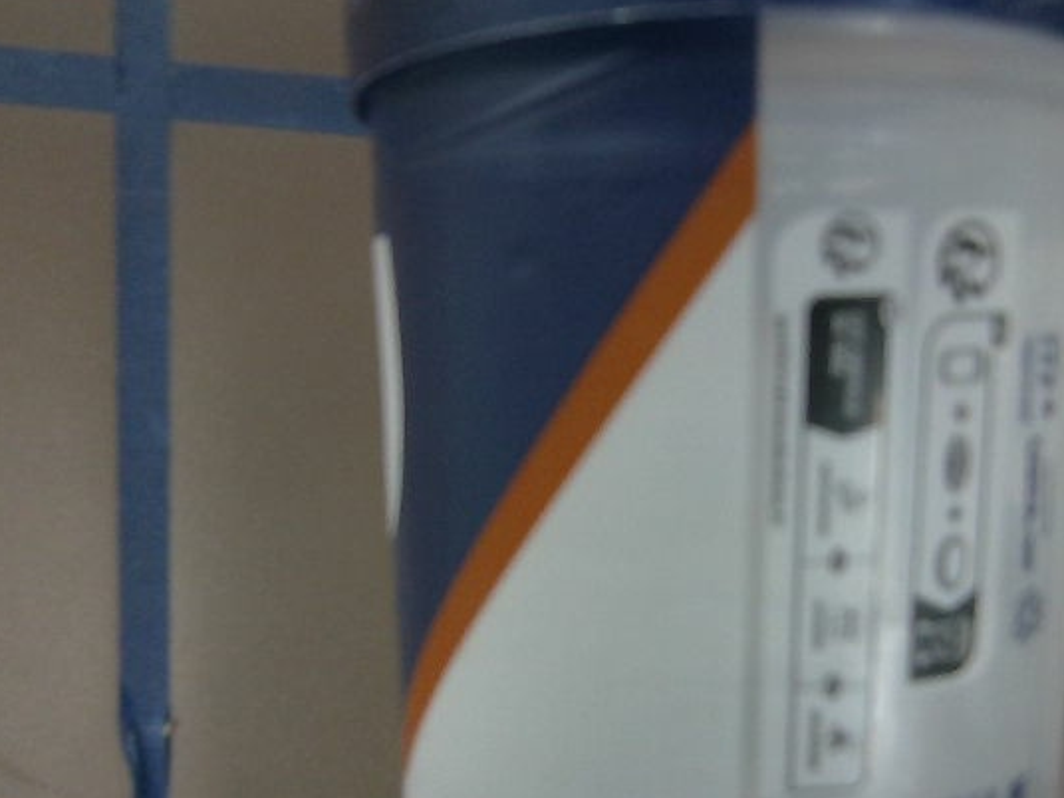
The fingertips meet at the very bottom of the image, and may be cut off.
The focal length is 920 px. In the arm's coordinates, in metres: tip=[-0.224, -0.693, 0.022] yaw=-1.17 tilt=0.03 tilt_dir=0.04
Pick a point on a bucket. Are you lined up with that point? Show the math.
Bucket: at (735, 245)
Going straight down, the gripper lands at: (689, 748)
Gap right in the image ≈ -0.002 m
Gap up in the image ≈ 0.080 m
Image right, in the arm's axes = (cos(yaw), sin(yaw)) = (cos(-1.17), sin(-1.17)) = (0.390, -0.921)
Image up, in the arm's axes = (-sin(yaw), cos(yaw)) = (0.921, 0.390)
Move = gap right × image right + gap up × image up = -0.002 × (0.390, -0.921) + 0.080 × (0.921, 0.390) = (0.073, 0.033) m
Goal = tip + move = (-0.224, -0.693) + (0.073, 0.033) = (-0.151, -0.660) m
Length of the move = √(0.073² + 0.033²) = 0.080 m
Lined up (within 0.02 m)? 0.080 ≥ 0.02, so no
